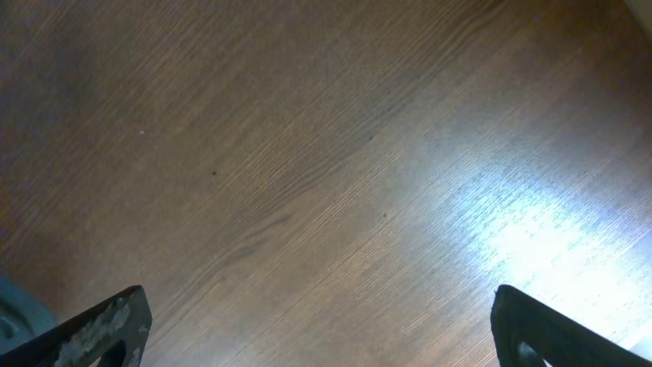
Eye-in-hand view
range to point <105, 144>	31.7 cm
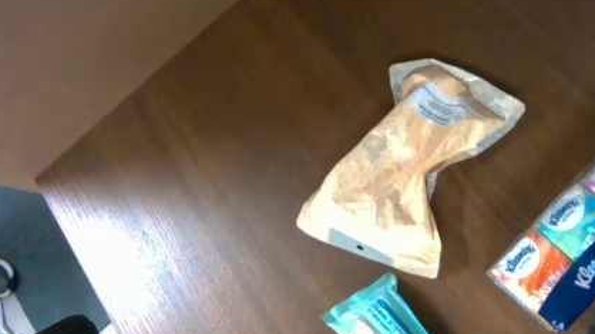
range to point <221, 311>	49.2 cm
